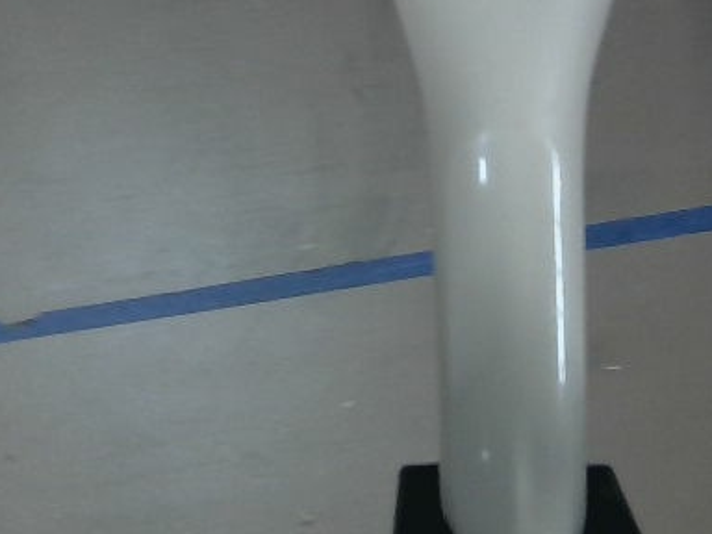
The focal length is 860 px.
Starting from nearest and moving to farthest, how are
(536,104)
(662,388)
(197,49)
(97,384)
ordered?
(536,104)
(197,49)
(662,388)
(97,384)

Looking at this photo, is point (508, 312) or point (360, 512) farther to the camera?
point (360, 512)

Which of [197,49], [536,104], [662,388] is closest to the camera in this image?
[536,104]

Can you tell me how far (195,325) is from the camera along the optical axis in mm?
341

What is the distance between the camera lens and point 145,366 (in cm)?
35.1

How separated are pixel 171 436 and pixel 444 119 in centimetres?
25.6

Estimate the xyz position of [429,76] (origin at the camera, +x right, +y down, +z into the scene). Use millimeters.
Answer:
(12, -32, 143)

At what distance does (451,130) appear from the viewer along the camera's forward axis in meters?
0.14

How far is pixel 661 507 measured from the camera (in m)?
0.36

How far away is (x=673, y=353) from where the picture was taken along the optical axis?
327 millimetres

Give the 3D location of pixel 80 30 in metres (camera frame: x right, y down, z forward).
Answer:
(-0.093, -0.080, 0.298)

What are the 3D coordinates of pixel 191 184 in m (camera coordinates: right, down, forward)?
(-0.059, -0.030, 0.317)

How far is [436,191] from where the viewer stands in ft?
0.47

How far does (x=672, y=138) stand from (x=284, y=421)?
0.613ft

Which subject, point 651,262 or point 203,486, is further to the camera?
point 203,486

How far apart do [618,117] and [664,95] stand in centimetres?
1.7

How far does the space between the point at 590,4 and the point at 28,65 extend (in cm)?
22.7

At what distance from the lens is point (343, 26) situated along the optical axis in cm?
28.8

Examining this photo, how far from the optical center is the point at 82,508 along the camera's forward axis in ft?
1.25

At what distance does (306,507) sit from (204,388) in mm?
69

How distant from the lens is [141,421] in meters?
0.36

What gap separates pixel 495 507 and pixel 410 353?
0.643 feet
